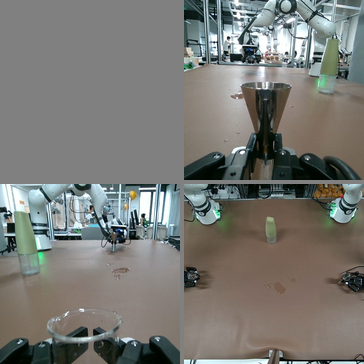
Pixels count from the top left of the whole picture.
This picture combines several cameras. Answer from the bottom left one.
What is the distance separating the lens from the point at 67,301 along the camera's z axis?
0.407 meters

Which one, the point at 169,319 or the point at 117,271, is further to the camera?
the point at 117,271

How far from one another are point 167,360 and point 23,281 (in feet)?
1.798

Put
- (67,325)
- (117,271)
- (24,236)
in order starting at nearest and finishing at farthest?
1. (67,325)
2. (24,236)
3. (117,271)

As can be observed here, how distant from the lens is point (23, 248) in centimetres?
58.6

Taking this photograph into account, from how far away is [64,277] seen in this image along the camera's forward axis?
578 millimetres

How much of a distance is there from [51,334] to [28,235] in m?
0.548

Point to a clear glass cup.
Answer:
[84,329]

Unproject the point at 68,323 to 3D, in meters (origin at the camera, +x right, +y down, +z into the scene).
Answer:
(-0.021, 0.048, 0.149)

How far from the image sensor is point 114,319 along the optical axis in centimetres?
14.4

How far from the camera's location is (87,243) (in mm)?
1473

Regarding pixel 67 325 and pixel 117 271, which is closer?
pixel 67 325

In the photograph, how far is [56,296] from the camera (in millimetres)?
440

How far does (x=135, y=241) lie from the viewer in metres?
1.551

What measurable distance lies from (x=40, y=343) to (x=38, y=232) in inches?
42.38

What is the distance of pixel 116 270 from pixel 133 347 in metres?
0.546

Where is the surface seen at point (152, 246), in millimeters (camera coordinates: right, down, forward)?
(515, -229, 1223)

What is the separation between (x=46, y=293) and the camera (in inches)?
18.00
